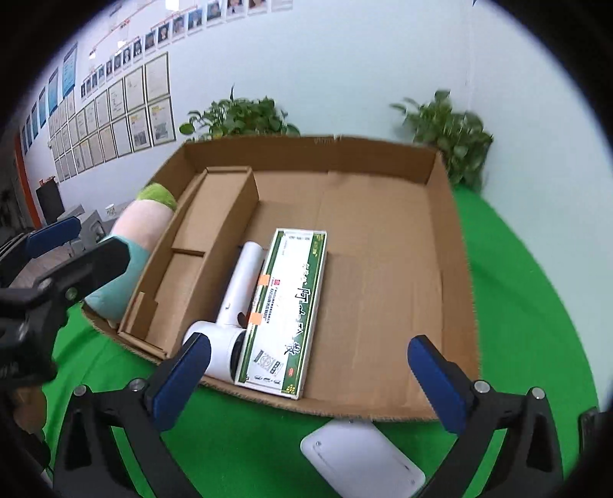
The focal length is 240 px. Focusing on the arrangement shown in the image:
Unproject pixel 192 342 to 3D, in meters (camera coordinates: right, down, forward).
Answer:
(-0.049, 0.034, 0.089)

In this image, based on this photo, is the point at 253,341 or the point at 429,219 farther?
the point at 429,219

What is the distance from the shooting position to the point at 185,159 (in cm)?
38.6

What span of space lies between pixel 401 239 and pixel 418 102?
1.021 m

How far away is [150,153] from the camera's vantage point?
132.8cm

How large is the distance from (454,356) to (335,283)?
0.157 meters

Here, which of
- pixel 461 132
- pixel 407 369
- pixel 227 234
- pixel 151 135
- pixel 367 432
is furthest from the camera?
pixel 151 135

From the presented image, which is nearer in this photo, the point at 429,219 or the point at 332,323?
the point at 332,323

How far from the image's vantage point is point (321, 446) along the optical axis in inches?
6.11

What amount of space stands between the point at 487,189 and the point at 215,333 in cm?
98.4

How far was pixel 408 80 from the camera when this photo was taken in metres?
0.789

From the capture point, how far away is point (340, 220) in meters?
0.320

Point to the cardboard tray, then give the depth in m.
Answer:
(454,245), 0.237 m

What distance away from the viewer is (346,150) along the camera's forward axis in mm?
337

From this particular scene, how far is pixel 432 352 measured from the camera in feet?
0.272

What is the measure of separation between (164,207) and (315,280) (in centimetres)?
22.1

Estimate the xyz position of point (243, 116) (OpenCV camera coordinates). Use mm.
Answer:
(-279, -648, 862)

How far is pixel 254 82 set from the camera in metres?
0.953
